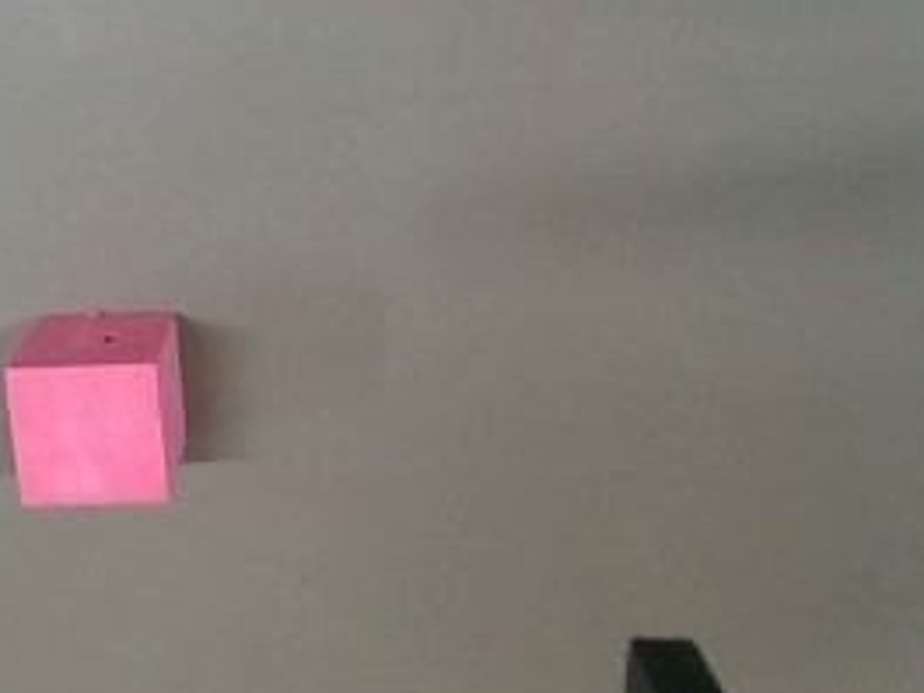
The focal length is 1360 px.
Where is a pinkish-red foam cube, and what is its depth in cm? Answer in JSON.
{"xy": [96, 386], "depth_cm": 52.7}
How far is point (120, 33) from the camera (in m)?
0.551
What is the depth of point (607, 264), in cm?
57.1
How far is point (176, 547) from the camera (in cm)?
60.7
